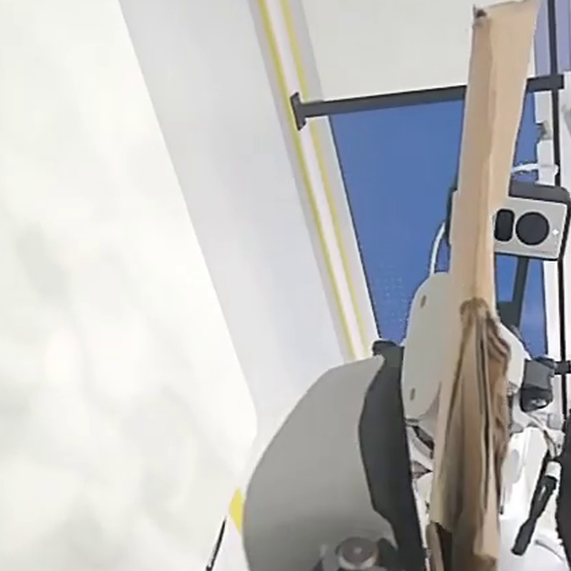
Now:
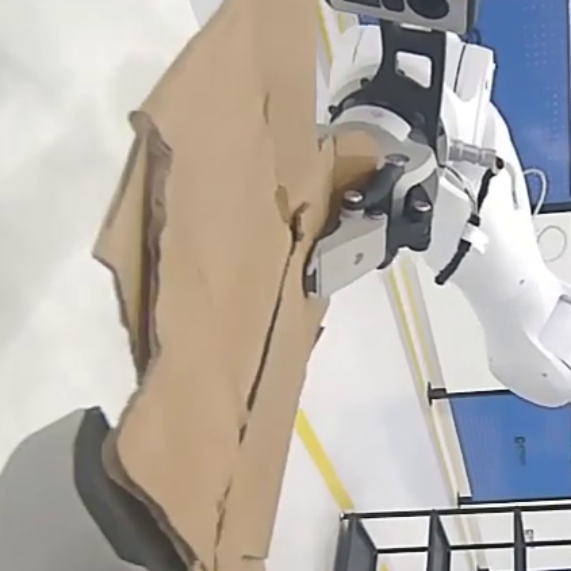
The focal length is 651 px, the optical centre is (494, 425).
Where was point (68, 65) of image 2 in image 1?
[68, 284]
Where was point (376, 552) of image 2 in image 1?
out of view
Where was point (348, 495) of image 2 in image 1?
out of view
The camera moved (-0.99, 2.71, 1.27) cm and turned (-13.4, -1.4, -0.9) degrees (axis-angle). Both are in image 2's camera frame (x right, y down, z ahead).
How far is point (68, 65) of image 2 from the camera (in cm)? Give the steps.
In image 1: (68, 284)
Lens distortion: too large to triangulate
Estimated depth: about 38.5 cm
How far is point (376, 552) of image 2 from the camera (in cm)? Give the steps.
In image 1: out of view, so can't triangulate
Estimated depth: about 283.6 cm
